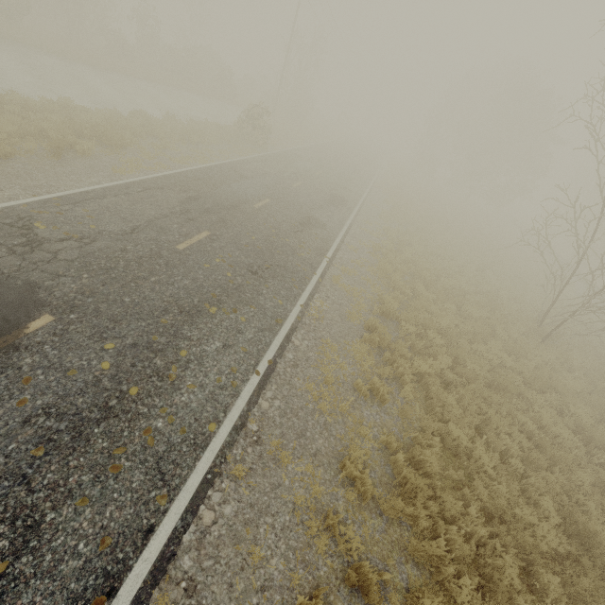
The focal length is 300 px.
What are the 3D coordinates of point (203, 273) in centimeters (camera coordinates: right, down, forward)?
(-256, -75, 785)

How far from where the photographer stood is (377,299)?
1086cm

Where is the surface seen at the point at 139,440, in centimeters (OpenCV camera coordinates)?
(-237, 202, 440)

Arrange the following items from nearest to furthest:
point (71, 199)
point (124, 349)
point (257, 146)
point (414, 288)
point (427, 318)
point (124, 349)
point (71, 199)
point (427, 318)
point (414, 288)
point (257, 146)

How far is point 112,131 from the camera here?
12078 millimetres

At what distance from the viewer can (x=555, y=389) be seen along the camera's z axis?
410 inches

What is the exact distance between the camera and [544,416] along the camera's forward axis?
8.59 meters

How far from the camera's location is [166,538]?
3.76m

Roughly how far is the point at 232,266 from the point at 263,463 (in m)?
5.30

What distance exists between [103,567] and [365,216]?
1818cm

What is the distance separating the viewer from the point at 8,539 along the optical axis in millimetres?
3219

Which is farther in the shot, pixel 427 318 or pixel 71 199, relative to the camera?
pixel 427 318

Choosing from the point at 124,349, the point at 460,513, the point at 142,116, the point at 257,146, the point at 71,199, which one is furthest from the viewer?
the point at 257,146

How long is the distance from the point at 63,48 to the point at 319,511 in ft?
109

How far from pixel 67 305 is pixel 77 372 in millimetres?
1562

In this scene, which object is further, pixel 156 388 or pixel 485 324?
pixel 485 324

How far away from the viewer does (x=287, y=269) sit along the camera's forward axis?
9.72 m

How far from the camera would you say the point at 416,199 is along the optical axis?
27.5 m

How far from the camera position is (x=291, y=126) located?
33.6m

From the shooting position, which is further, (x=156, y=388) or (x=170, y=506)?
(x=156, y=388)

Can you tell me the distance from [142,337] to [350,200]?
648 inches

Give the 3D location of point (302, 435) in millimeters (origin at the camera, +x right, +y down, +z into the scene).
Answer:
(9, 2504, 5703)

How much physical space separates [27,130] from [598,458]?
20.9 meters
